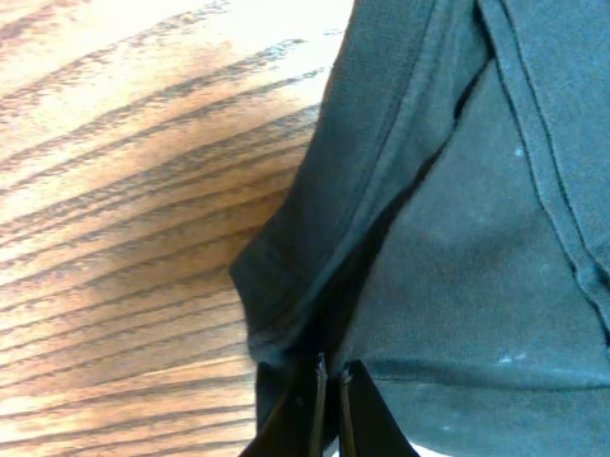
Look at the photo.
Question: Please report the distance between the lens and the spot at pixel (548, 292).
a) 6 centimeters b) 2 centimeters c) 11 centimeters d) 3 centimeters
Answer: c

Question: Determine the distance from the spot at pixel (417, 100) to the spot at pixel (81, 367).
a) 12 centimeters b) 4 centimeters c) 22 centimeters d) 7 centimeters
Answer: a

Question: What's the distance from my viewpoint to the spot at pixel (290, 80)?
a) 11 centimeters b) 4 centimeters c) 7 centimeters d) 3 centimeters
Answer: a

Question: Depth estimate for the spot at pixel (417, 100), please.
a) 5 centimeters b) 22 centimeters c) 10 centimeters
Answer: c

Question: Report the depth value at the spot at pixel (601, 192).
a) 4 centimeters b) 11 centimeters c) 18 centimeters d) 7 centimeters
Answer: b

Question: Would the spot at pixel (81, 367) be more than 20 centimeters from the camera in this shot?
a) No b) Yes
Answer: a

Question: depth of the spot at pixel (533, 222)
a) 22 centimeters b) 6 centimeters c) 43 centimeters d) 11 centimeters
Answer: d

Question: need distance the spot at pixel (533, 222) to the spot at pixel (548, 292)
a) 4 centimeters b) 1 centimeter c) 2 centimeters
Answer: c

